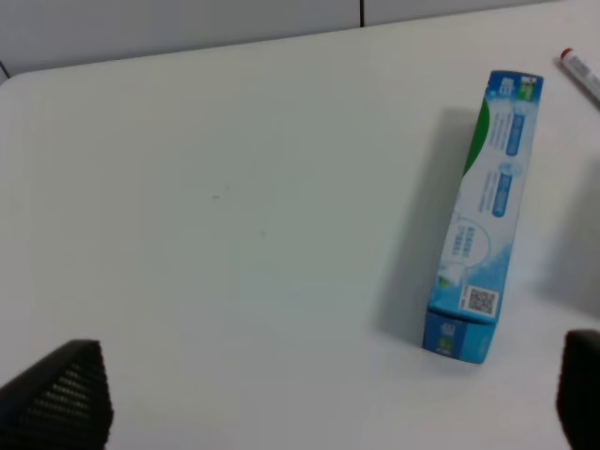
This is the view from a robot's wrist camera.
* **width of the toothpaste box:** 4.0 centimetres
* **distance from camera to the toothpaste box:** 37.9 centimetres
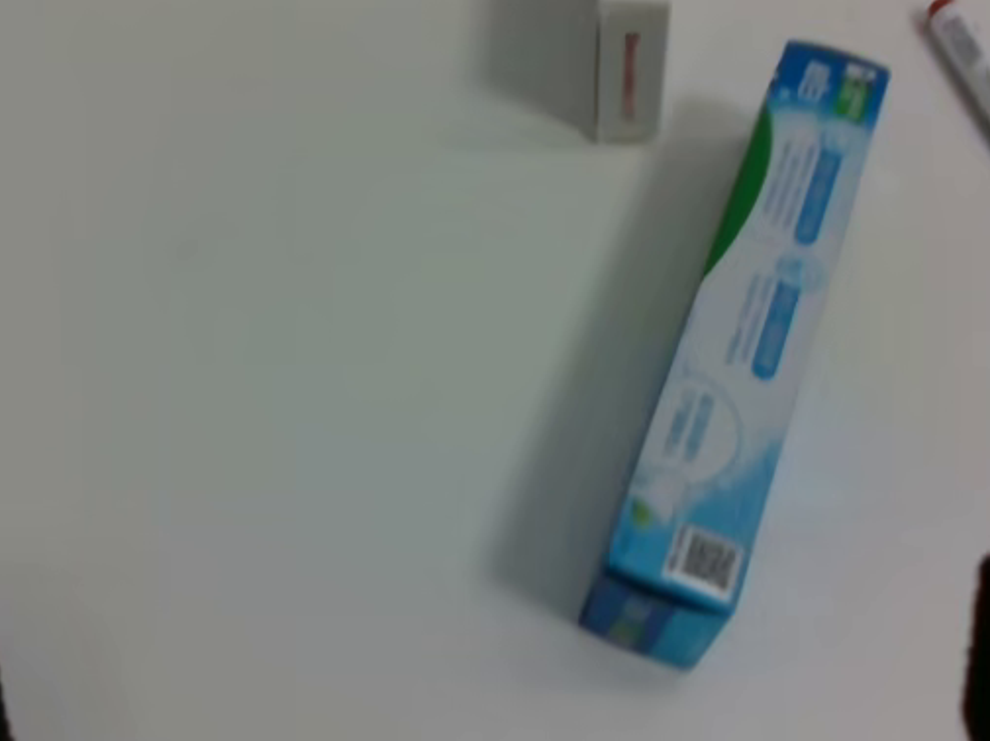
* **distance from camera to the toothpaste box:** 39.2 centimetres
